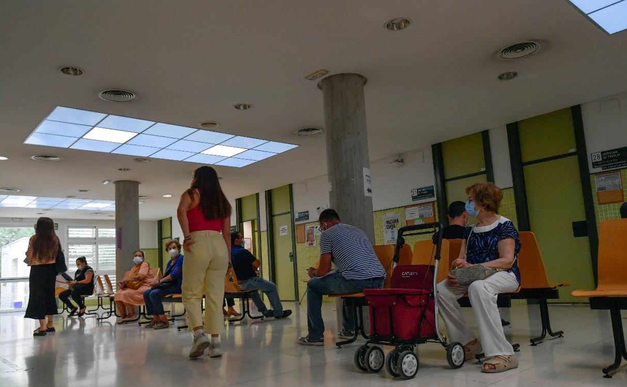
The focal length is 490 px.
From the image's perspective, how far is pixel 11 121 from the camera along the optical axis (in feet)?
23.9

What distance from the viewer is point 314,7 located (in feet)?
14.9

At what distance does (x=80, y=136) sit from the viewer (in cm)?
835

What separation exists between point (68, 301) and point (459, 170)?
9547 millimetres

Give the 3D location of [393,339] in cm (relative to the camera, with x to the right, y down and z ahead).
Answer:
(53, 96, 321)

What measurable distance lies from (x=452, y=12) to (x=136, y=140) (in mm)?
6164

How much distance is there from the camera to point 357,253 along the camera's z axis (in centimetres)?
447

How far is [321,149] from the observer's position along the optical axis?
9953mm

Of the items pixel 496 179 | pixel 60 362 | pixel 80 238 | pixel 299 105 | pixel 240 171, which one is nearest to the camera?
pixel 60 362

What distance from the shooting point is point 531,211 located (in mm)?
8545

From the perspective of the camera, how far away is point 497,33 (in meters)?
5.26

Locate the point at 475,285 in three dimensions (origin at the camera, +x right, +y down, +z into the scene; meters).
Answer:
(1.07, 0.61, 3.24)

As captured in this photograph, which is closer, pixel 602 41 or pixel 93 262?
pixel 602 41

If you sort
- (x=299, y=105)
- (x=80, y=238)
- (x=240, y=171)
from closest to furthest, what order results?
(x=299, y=105)
(x=240, y=171)
(x=80, y=238)

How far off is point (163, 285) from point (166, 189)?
6697mm

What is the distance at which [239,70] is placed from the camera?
591 cm

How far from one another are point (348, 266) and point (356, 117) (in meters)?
2.10

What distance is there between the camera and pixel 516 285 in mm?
3423

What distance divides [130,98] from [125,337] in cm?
316

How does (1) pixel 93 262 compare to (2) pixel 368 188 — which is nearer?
(2) pixel 368 188

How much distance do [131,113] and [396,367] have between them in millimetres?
5816

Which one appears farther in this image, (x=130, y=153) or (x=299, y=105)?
(x=130, y=153)

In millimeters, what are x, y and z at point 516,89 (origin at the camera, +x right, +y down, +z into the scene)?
(2940, -1503, 7057)
